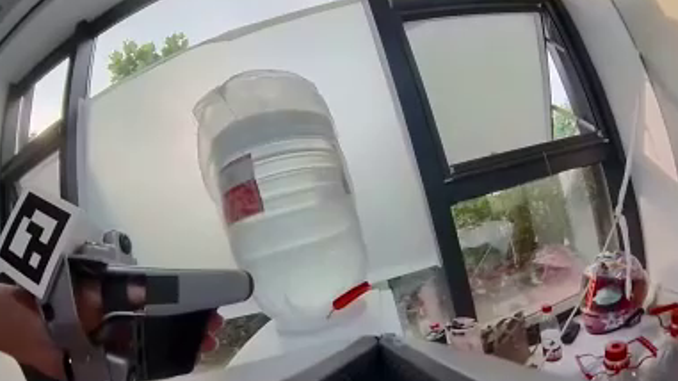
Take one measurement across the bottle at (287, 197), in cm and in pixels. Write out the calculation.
Physical span ≈ 23.0 cm
Edges: (221, 217), (347, 180)
Span in pixels = sqrt((347 - 221)^2 + (217 - 180)^2) = 131 px
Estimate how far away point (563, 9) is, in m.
0.976
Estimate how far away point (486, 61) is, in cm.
108.9
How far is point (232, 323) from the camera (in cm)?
97.2
